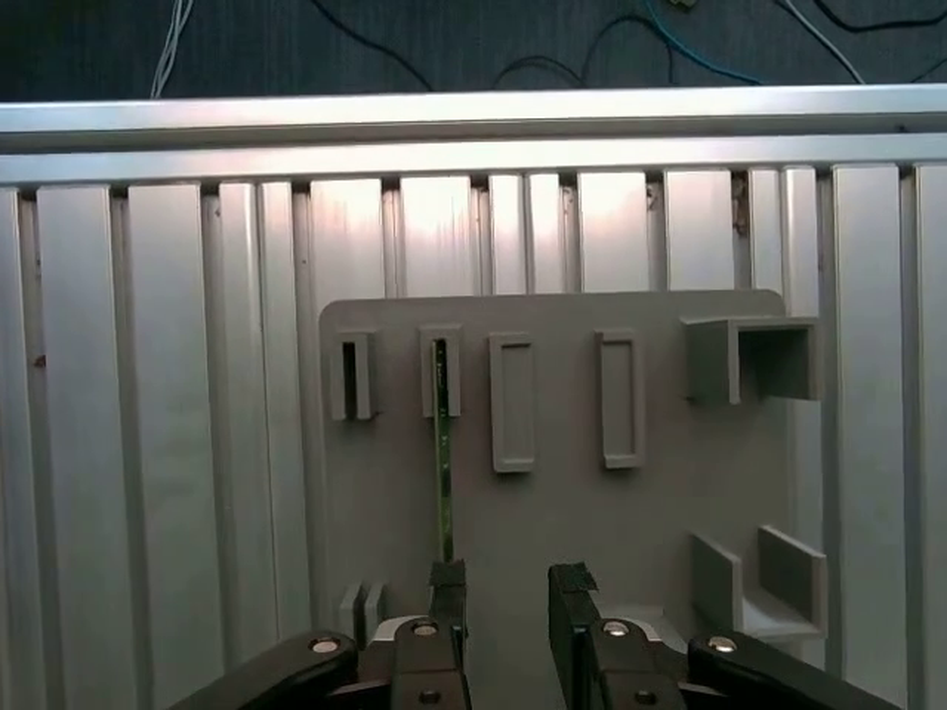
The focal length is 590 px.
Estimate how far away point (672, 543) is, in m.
0.261
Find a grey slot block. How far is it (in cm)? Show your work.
Position in the image: (619, 346)
Endpoints: (619, 329), (624, 468)
Span in the image = sqrt((624 - 619)^2 + (468 - 329)^2) = 139 px
True span: about 5.9 cm
Depth = focal length * true span / span in the image = 590 * 5.9 / 139 = 25.0 cm
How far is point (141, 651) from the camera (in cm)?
26.0
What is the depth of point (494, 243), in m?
0.263
